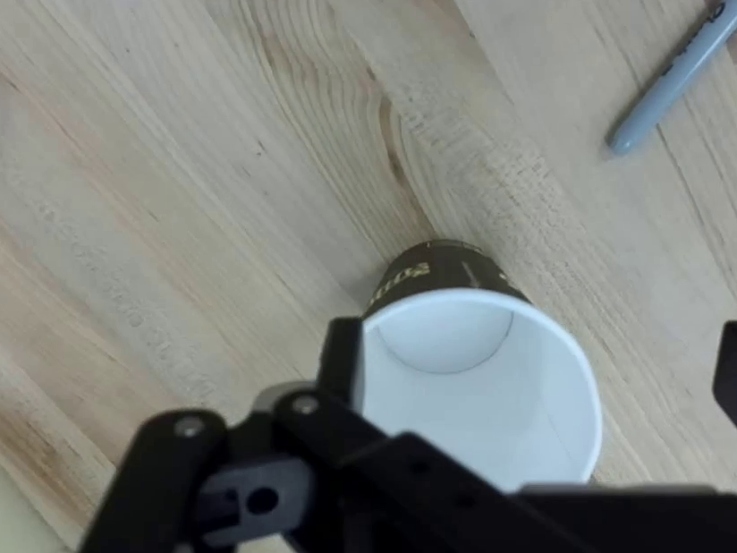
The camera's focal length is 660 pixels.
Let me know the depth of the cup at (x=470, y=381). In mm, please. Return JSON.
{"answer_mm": 293}
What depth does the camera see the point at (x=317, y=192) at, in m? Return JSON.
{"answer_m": 0.287}
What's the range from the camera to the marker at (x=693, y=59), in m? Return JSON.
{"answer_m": 0.251}
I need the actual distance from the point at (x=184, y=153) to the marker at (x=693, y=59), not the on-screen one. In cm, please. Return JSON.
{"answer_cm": 21.2}
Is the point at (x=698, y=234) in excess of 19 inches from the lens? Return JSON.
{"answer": false}
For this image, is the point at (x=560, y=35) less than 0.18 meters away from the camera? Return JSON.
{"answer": false}
